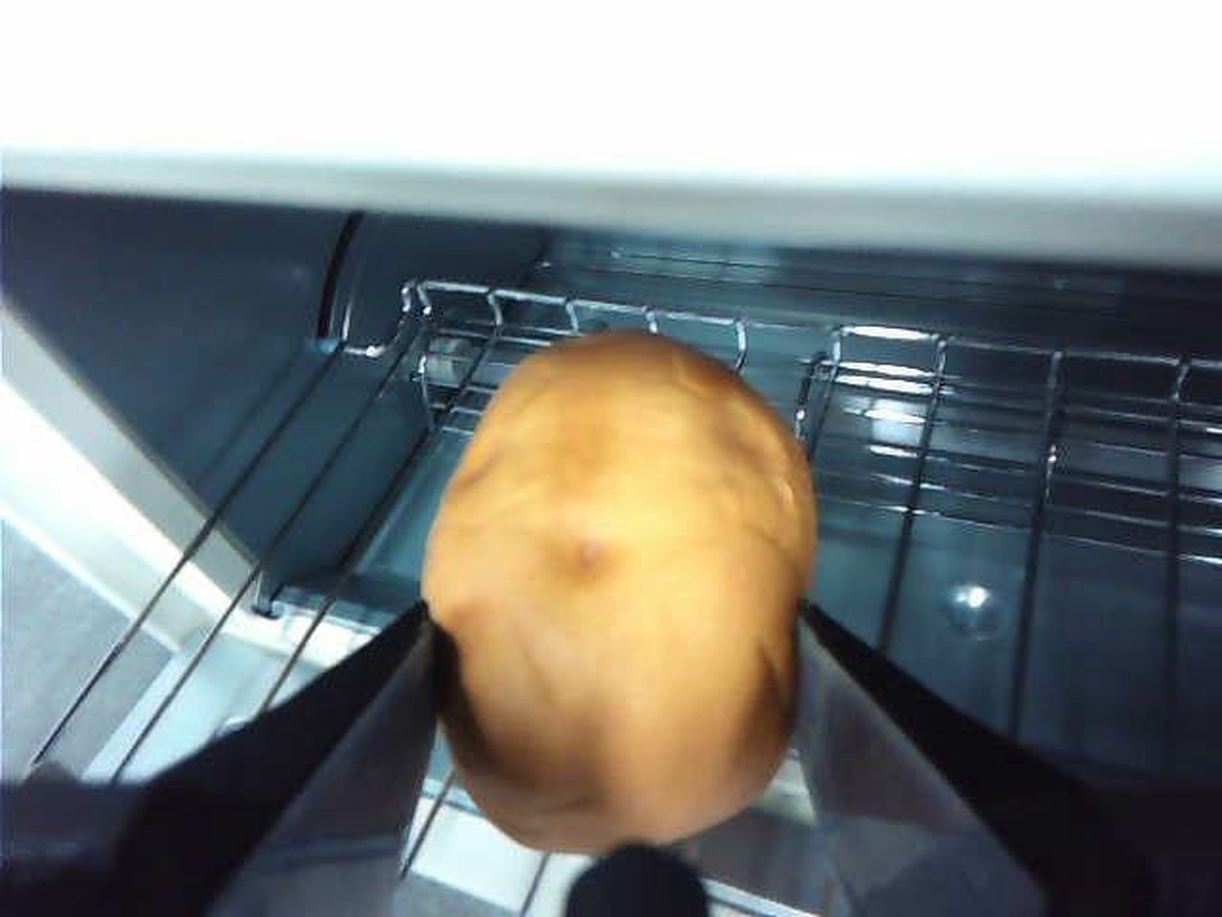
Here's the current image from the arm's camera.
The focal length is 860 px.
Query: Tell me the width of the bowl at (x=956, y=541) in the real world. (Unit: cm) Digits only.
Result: can't see any bowl
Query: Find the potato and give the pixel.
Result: (x=621, y=585)
